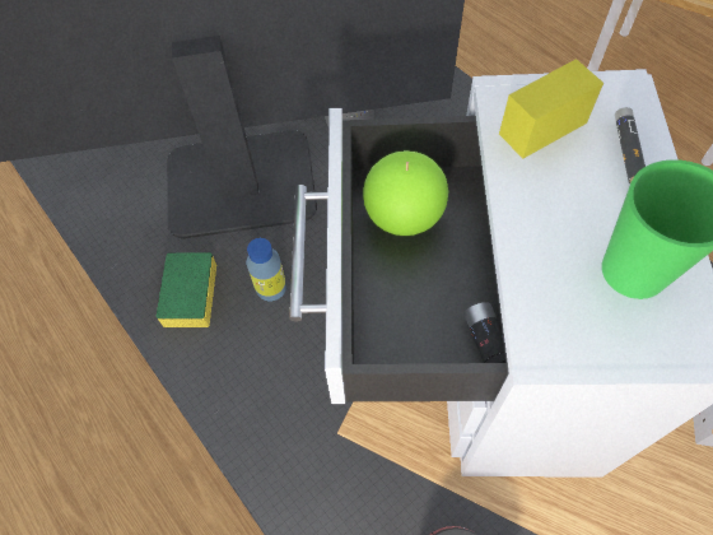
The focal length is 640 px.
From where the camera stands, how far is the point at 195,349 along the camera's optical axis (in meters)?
0.84

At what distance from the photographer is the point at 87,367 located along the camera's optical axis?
1599 millimetres

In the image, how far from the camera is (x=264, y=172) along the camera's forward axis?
96.3 cm

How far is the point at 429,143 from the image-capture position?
0.66 m

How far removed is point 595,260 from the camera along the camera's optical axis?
1.704 ft

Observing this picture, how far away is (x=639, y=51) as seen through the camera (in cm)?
207.6

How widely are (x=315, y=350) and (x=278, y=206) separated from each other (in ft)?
0.75

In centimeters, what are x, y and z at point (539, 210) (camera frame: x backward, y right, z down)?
(-54.4, 15.1, -4.7)

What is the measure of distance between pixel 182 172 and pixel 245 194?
0.11m

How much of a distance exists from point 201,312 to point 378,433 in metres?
0.27

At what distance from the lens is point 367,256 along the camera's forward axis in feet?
2.10

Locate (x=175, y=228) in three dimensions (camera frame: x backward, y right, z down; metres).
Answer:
(-0.918, -0.263, -0.056)

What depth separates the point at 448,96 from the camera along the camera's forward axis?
866 millimetres

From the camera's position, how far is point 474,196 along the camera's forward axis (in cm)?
67.3

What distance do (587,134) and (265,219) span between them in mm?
480

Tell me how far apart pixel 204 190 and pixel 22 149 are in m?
0.25

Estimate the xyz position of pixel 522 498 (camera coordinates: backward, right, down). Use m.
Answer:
(-0.738, 0.187, 0.262)
